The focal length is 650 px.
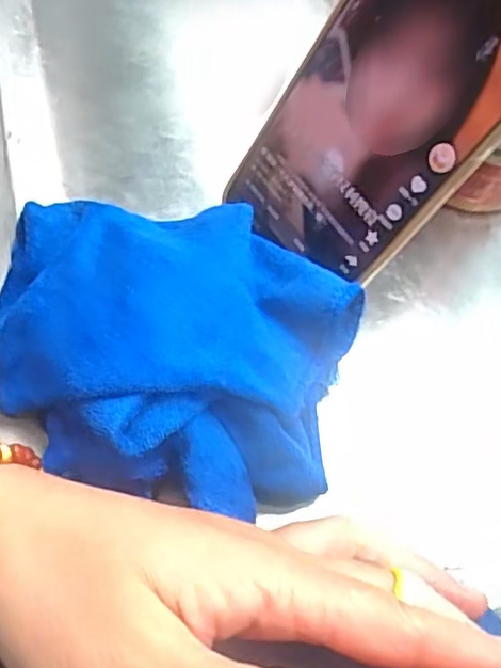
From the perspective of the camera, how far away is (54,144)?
0.313 m

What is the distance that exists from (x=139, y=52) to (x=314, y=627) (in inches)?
11.33

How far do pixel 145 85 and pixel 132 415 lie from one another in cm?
19.0

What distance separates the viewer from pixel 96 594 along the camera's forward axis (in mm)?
150

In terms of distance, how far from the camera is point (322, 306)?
24.6 cm

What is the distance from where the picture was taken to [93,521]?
0.166 m

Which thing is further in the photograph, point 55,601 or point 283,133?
point 283,133

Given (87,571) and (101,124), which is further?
(101,124)

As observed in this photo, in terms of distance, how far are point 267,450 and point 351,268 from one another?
80 mm

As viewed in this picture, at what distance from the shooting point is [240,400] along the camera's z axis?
0.222 meters

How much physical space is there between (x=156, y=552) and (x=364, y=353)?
10.60 inches

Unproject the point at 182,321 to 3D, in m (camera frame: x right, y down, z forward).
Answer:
(-0.023, -0.004, 0.223)

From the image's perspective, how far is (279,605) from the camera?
16.2cm

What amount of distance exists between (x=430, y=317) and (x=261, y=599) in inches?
11.63

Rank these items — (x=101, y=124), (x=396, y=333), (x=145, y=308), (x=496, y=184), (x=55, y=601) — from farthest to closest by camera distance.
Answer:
(x=396, y=333), (x=101, y=124), (x=496, y=184), (x=145, y=308), (x=55, y=601)

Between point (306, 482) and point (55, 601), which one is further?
point (306, 482)

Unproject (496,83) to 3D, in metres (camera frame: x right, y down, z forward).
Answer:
(0.074, -0.075, 0.206)

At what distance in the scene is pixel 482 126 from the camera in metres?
0.212

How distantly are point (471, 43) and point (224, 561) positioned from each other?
171mm

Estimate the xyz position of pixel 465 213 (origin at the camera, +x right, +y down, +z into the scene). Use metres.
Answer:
(0.099, -0.054, 0.308)

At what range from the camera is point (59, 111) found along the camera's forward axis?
32.6cm

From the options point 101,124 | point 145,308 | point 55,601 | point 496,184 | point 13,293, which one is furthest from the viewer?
point 101,124

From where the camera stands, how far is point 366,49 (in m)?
0.236
